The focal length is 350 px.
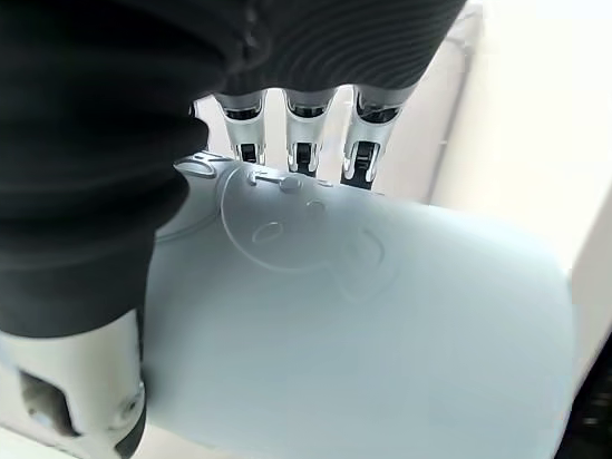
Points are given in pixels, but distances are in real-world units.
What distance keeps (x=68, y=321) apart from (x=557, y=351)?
0.124 metres

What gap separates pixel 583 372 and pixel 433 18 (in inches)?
13.03

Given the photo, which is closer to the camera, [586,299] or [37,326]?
[37,326]

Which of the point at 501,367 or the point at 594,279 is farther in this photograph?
the point at 594,279

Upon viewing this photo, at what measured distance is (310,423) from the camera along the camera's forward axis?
0.098 m

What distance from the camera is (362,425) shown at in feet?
0.323

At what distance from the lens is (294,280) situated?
0.343 feet

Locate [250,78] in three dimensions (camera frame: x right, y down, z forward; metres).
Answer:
(-0.014, -0.036, 0.084)

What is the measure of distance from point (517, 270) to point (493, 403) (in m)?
0.040

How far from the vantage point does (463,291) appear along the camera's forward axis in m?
0.109

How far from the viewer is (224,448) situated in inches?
4.22

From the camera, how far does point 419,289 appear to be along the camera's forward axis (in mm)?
108

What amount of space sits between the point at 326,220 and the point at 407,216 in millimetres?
27

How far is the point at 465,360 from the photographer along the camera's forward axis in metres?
0.103

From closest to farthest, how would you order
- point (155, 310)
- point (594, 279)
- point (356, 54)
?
1. point (356, 54)
2. point (155, 310)
3. point (594, 279)

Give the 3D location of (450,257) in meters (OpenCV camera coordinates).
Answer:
(0.044, 0.009, 0.113)

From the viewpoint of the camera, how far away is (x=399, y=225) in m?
0.117

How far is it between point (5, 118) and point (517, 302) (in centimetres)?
12.6

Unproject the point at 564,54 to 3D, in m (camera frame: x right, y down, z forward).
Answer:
(0.244, -0.167, 0.360)

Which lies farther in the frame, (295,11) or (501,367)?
(501,367)

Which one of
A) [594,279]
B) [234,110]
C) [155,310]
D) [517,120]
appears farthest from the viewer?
[517,120]

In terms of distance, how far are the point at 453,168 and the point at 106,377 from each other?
2.315 ft

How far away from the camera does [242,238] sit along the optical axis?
107 mm
